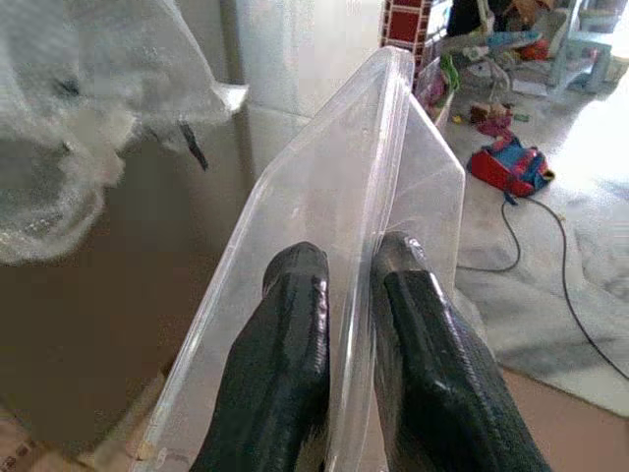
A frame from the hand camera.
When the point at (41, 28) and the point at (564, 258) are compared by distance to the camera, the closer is the point at (41, 28).
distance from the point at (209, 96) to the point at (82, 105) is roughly 7 inches
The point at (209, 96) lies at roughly 21 inches from the camera.
